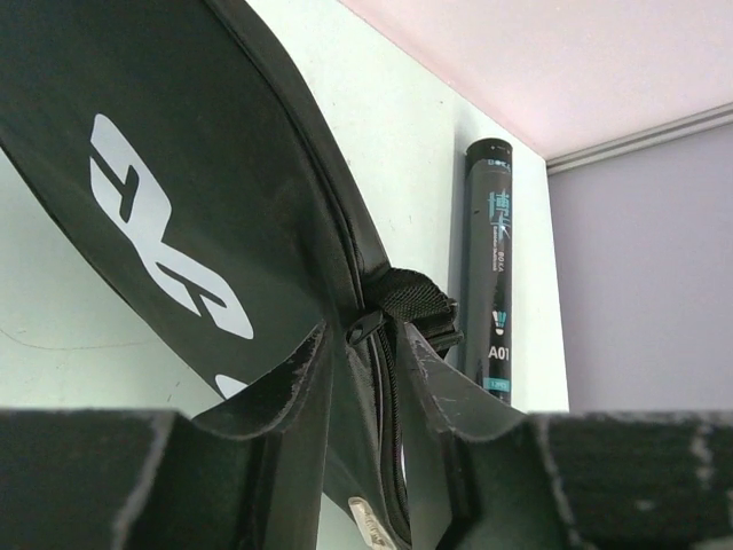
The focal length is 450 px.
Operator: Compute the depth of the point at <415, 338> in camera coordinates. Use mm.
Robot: 126 mm
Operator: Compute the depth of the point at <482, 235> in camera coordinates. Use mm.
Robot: 597 mm
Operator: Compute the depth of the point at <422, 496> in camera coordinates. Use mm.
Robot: 82 mm
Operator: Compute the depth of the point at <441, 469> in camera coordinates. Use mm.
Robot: 60 mm
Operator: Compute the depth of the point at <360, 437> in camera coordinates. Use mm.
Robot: 161 mm
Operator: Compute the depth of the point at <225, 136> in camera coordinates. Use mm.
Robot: 126 mm
